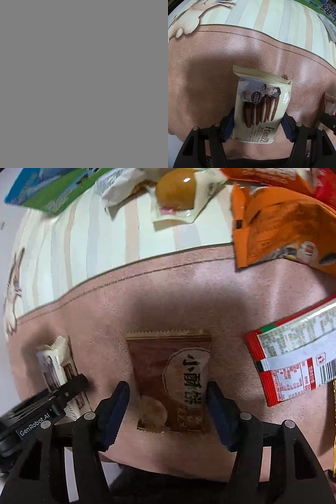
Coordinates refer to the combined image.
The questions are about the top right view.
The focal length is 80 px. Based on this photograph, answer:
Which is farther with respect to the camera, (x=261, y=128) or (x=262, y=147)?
(x=262, y=147)

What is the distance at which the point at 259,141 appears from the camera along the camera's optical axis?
3.57 inches

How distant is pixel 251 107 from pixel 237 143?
0.154 m

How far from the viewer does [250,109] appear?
0.080 meters

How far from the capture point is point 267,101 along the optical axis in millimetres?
78

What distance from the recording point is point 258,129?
0.282 ft

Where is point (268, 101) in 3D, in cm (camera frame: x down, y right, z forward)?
(1.8, 1.7, 7.8)

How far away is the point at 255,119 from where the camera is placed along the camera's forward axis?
0.272 ft

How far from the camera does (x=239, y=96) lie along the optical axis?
0.077 m

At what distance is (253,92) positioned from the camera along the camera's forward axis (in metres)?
0.076

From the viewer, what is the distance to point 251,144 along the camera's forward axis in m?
0.160

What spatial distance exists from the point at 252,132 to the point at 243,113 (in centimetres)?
3.3

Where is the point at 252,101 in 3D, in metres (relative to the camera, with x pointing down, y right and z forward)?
(0.017, 0.001, 0.078)

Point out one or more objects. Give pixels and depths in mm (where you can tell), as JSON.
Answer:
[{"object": "cream Franzzi cookie packet", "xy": [260, 107], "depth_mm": 79}, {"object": "pink mat", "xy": [192, 77]}]

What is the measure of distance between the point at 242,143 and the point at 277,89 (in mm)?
174

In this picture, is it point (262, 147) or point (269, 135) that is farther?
point (262, 147)
